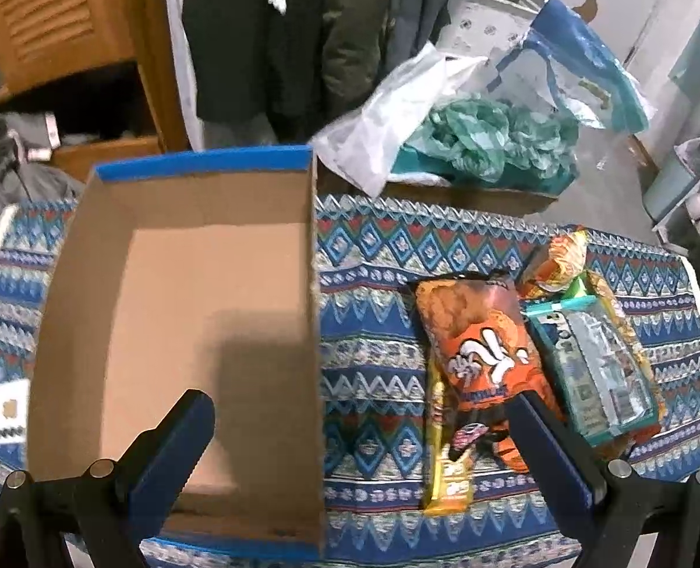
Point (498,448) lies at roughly 25 cm from the camera.
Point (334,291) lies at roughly 35 cm from the camera.
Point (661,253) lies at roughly 42 cm from the camera.
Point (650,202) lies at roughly 103 cm from the camera.
